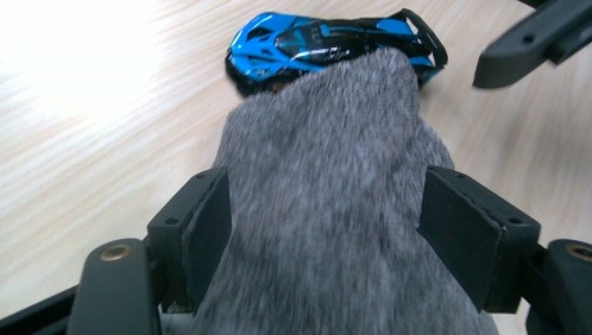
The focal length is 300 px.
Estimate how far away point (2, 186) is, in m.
0.143
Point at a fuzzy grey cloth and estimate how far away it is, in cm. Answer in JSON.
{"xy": [331, 270], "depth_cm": 11.1}
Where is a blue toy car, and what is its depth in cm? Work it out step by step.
Pixel: (286, 45)
Endpoints: (226, 55), (441, 44)
Apparent size = √((441 - 226)² + (55 - 44)²) = 215 px
True size ≈ 15.4 cm
Depth = focal length × true size / apparent size = 300 × 15.4 / 215 = 21.5 cm
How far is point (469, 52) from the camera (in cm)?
28.4
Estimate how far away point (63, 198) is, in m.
0.145
